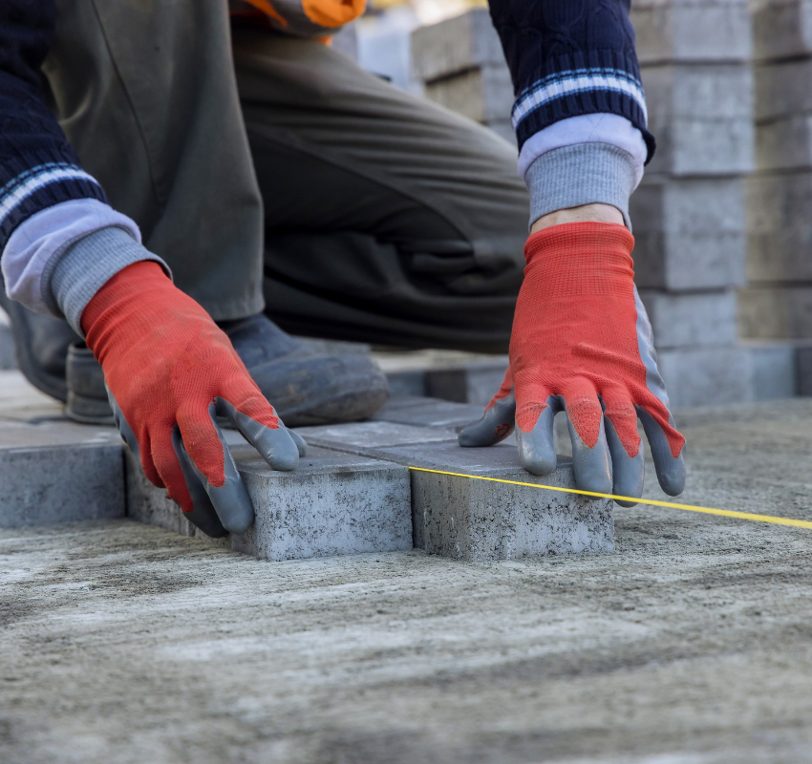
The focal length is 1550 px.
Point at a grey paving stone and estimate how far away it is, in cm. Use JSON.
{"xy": [301, 506], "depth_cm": 113.7}
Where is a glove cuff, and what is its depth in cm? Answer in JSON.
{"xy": [580, 243], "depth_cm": 122.1}
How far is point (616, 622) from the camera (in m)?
0.94
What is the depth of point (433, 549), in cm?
114.5
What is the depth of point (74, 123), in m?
1.48
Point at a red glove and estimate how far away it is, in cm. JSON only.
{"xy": [584, 366], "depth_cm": 116.6}
